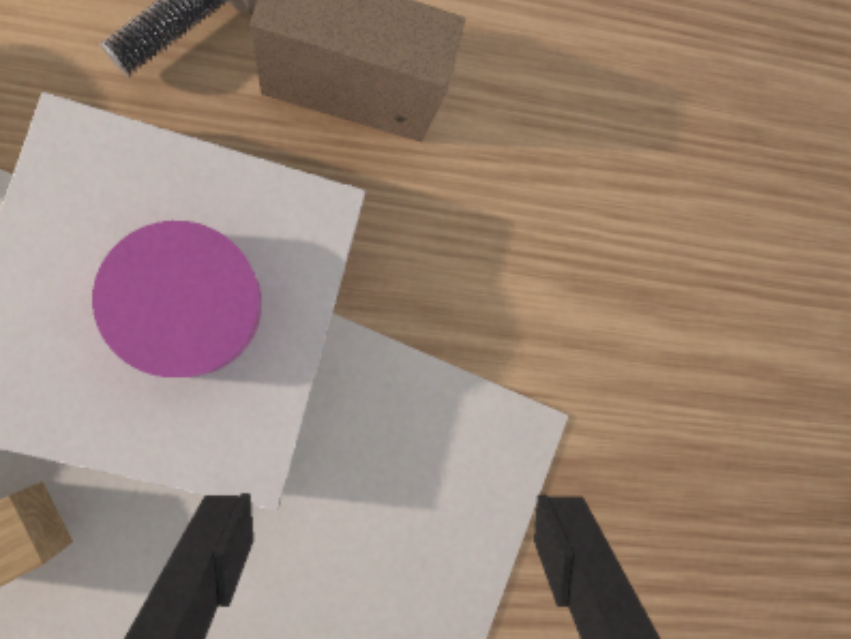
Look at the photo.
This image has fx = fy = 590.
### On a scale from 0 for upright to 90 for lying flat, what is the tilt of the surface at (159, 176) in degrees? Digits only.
90

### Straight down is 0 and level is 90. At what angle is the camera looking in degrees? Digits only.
12

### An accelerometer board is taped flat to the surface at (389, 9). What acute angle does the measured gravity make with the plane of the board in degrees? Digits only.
90

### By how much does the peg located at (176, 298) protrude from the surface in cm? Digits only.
1.8

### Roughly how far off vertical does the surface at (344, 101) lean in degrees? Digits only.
0

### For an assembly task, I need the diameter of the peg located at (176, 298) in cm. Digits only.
5.3

